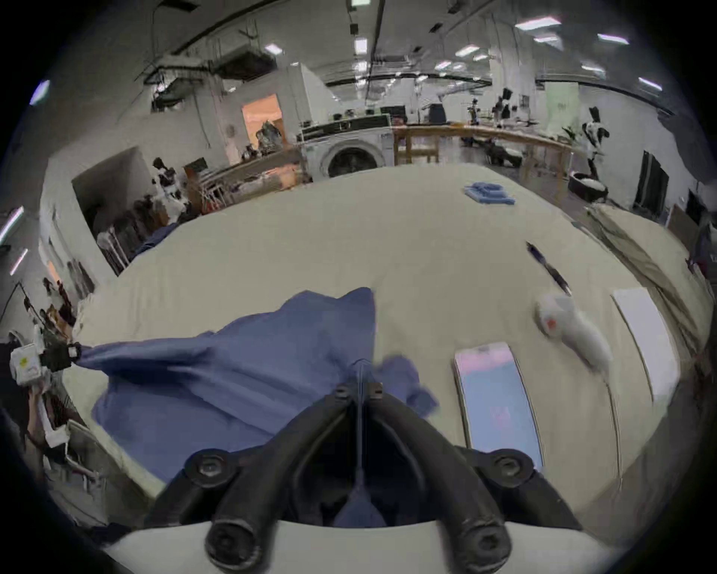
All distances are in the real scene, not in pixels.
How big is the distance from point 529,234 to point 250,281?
61.2cm

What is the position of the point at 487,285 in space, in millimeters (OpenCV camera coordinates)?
(195, -2, 284)

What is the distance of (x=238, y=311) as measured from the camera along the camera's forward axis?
1.111ft

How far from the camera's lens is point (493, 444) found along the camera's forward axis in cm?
13.5

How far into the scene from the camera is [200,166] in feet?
12.635

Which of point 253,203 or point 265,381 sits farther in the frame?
point 253,203

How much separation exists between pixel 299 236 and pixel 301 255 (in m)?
0.090

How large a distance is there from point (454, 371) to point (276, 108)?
7.027m

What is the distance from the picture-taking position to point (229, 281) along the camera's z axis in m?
0.414

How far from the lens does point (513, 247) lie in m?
0.337

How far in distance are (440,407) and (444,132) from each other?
63.58 inches

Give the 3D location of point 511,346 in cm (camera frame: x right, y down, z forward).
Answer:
(18.3, 7.1, 20.6)

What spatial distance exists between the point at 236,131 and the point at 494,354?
732.9 cm

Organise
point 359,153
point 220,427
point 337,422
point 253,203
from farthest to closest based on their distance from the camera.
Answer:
point 359,153, point 253,203, point 220,427, point 337,422

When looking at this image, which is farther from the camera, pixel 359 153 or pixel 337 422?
pixel 359 153

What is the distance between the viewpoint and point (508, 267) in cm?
30.2

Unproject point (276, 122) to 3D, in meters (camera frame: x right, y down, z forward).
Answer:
(-2.344, -4.745, 4.603)

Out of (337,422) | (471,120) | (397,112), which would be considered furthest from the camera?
(397,112)

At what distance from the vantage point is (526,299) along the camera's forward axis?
0.816 ft

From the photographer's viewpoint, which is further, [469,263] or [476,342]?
[469,263]

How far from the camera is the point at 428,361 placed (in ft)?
0.730

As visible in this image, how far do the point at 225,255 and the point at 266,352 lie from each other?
0.416 meters

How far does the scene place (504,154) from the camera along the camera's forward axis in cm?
272.7
